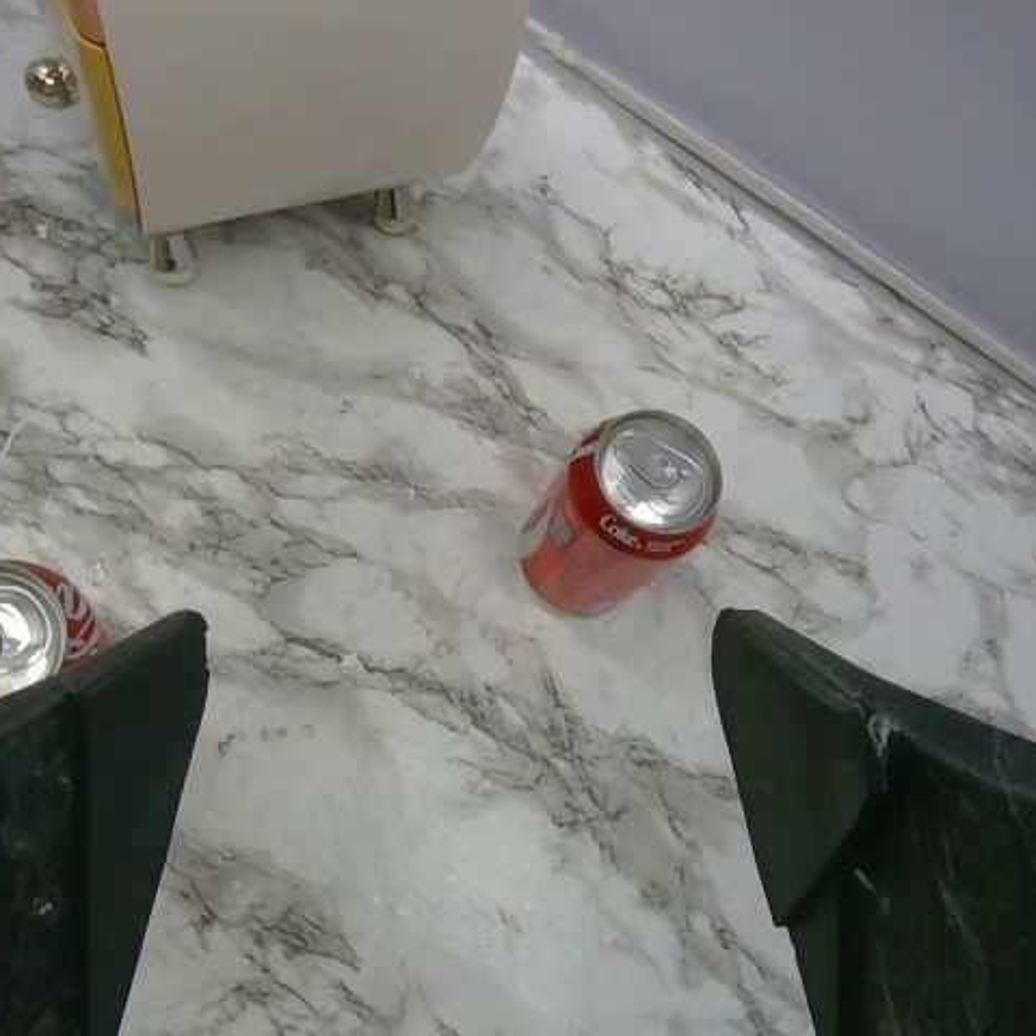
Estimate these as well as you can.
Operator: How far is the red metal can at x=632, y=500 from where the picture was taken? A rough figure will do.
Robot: Roughly 34 centimeters from the viewpoint.
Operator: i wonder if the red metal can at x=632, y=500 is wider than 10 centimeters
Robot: no
